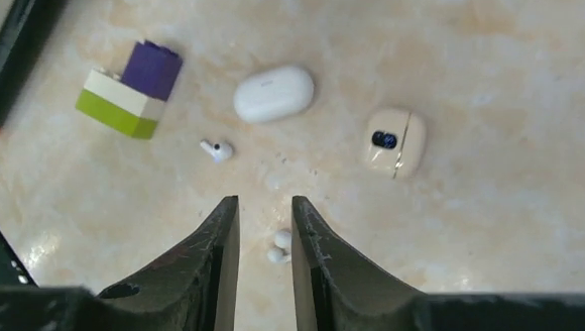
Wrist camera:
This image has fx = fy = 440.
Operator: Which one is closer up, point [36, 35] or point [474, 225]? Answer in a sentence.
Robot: That would be point [474, 225].
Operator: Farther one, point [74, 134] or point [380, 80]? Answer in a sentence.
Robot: I'd go with point [74, 134].
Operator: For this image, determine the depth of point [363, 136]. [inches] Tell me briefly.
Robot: Approximately 13.9 inches.
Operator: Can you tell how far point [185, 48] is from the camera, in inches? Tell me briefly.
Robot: About 15.3 inches.
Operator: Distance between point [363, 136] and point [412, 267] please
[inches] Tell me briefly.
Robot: Approximately 4.3 inches.
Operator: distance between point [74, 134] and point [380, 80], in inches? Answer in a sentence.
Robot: I'd say 11.5 inches.
